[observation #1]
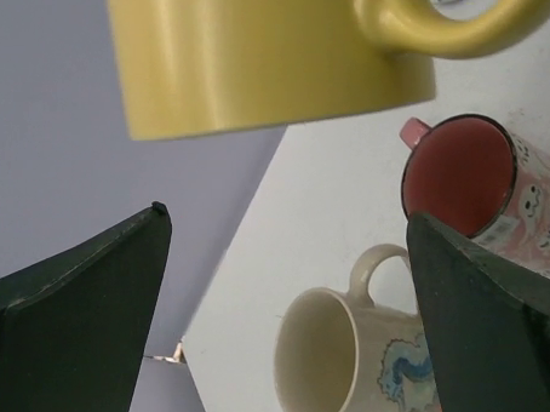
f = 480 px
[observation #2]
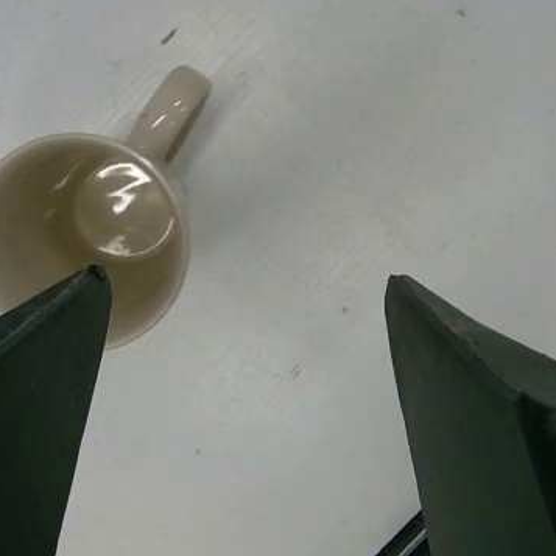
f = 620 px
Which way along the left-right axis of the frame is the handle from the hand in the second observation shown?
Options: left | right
left
